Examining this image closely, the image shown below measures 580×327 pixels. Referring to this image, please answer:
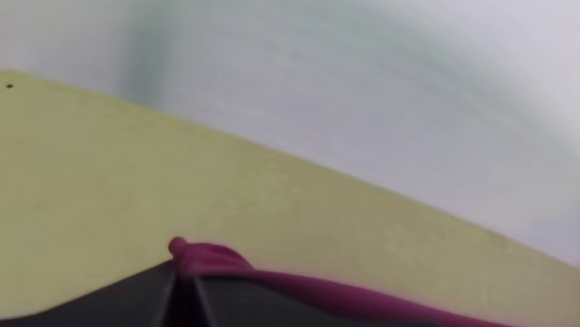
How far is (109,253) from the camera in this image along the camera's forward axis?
0.210 metres

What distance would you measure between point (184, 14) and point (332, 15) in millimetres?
151

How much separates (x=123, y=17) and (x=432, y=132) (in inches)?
14.99

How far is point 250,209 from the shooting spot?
287mm

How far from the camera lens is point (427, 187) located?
0.494 metres

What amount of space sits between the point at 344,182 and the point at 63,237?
0.253 m

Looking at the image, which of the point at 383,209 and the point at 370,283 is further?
the point at 383,209

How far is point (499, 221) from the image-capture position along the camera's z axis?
542 millimetres

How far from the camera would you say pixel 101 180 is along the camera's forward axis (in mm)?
247

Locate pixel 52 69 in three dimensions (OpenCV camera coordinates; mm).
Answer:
(-274, -116, 367)

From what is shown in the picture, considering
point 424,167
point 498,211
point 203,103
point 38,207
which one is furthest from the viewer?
point 498,211

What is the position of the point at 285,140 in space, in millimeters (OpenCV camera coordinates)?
(-5, -28, 448)

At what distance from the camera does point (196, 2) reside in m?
0.343

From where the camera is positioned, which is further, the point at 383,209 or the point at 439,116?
the point at 439,116

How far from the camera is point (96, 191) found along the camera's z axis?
239 mm

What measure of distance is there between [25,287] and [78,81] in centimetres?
29.3

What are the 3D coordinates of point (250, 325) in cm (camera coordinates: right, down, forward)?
(-0.5, 2.5, 5.4)

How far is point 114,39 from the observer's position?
35.8 centimetres

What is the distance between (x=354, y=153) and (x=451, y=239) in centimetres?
16.0

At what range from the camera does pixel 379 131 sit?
442 millimetres

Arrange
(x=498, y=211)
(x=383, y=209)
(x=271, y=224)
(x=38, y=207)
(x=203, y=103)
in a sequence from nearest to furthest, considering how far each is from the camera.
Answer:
(x=38, y=207), (x=271, y=224), (x=383, y=209), (x=203, y=103), (x=498, y=211)

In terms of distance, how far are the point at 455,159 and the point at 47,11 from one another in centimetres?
52.7

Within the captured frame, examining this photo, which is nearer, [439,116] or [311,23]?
[311,23]
